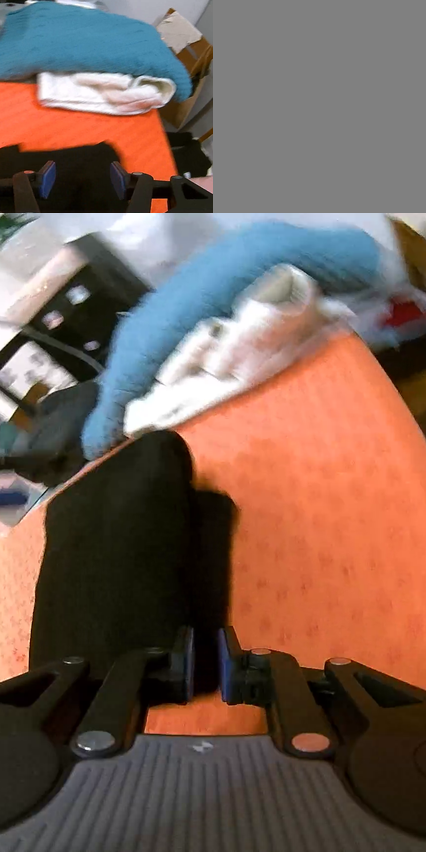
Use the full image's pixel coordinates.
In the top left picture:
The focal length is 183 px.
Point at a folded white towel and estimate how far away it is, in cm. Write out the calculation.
Pixel: (105, 92)
Edge pixels: (105, 114), (106, 73)
Span in pixels = sqrt((106 - 105)**2 + (114 - 73)**2) = 41 px
True span ~ 8.1 cm
Depth = focal length * true span / span in pixels = 183 * 8.1 / 41 = 36.2 cm
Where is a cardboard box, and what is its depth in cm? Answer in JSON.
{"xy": [190, 48], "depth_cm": 76.3}
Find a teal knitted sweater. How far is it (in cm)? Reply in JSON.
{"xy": [76, 41], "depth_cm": 32.6}
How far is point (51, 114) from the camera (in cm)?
34.3
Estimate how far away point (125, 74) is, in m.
0.337
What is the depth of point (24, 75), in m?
0.343
